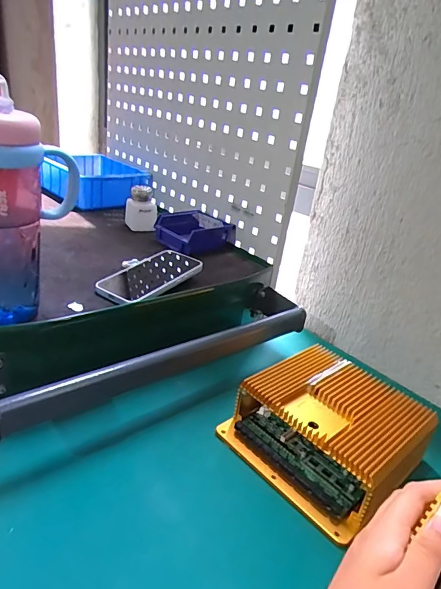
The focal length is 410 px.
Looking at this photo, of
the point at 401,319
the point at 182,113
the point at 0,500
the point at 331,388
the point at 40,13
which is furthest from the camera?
the point at 40,13

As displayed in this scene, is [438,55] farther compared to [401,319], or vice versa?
[401,319]

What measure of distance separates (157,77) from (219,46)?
188mm

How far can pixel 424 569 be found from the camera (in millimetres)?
228

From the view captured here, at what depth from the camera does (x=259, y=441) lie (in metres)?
0.476

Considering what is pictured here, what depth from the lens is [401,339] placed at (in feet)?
2.092

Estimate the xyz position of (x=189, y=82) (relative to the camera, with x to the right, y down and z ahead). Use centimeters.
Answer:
(-5.7, -38.9, 76.0)

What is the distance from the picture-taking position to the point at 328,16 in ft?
1.764

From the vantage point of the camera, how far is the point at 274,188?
655mm

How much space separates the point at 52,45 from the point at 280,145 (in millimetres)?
1029

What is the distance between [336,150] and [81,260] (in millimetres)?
431

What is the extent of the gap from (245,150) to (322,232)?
0.623 ft

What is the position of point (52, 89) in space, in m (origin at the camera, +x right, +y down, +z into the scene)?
(-0.546, -0.665, 1.337)

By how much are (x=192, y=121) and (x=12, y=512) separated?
671mm

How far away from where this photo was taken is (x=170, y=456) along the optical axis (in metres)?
0.481

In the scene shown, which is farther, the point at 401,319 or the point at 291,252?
the point at 291,252

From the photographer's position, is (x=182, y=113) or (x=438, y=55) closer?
(x=438, y=55)

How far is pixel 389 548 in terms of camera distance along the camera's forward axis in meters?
0.241

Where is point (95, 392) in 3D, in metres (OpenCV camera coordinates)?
(-0.139, 0.109, 0.458)

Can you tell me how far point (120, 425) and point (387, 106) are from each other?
557mm

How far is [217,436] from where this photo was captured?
19.75 inches

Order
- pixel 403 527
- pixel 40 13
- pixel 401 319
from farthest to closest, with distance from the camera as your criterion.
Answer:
1. pixel 40 13
2. pixel 401 319
3. pixel 403 527

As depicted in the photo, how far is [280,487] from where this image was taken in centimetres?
44.8
